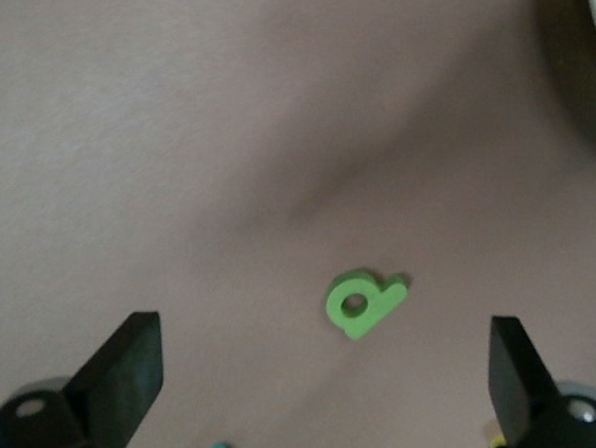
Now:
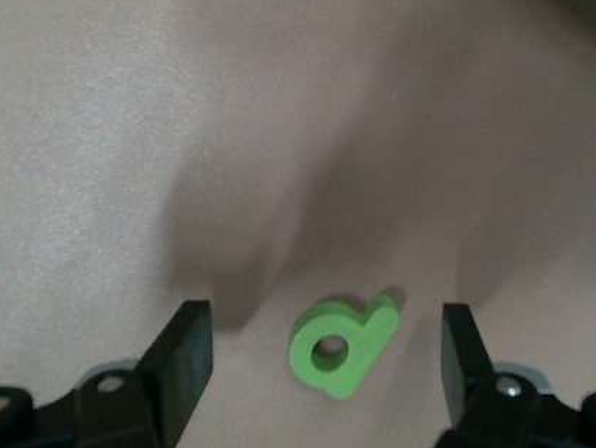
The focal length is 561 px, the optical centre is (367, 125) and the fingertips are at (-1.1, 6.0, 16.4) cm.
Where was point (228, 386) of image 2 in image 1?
[275, 312]
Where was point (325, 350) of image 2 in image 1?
[349, 303]
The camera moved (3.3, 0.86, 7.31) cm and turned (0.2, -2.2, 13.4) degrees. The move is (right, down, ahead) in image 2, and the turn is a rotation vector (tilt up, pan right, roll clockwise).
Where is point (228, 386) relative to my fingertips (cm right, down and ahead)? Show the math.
In image 1: (275, 312)
Lens distortion: small
Corrected for the turn = (275, 312) rotated by (-0.2, 2.2, -13.4) degrees = (343, 327)
Shift in x = 343 - 228 = 115 px
Pixels from centre = 343 - 367 = -24 px
Depth = (focal length * move right - pixels from centre * move ahead) / shift = (561 * 3.3 - (-24) * 7.31) / 115 = (1851.3 - (-175.44)) / 115 = 2026.74 / 115 = 17.6 cm
Right of the camera = (x - centre x) * depth / focal length = (228 - 367) * 17.6 / 561 = -4.4 cm
Down from the camera = (y - centre y) * depth / focal length = (386 - 125) * 17.6 / 561 = 8.2 cm
Offset = (right, down, depth) - fingertips = (-4.4, 8.2, 17.6) - (-1.1, 6.0, 16.4) = (-3.3, 2.2, 1.2) cm
Between the fingers? no
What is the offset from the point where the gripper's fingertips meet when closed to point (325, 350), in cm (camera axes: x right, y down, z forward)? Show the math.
In image 1: (349, 303)
Lens distortion: small
Corrected for the turn = (349, 303) rotated by (-0.2, 2.2, -13.4) degrees = (412, 302)
Shift in x = 412 - 325 = 87 px
Pixels from centre = 412 - 367 = 45 px
Depth = (focal length * move right - pixels from centre * move ahead) / shift = (561 * 3.3 - 45 * 7.31) / 87 = (1851.3 - 328.95) / 87 = 1522.35 / 87 = 17.5 cm
Right of the camera = (x - centre x) * depth / focal length = (325 - 367) * 17.5 / 561 = -1.3 cm
Down from the camera = (y - centre y) * depth / focal length = (350 - 125) * 17.5 / 561 = 7.0 cm
Offset = (right, down, depth) - fingertips = (-1.3, 7.0, 17.5) - (-1.1, 6.0, 16.4) = (-0.2, 1.0, 1.1) cm
Between the fingers? maybe
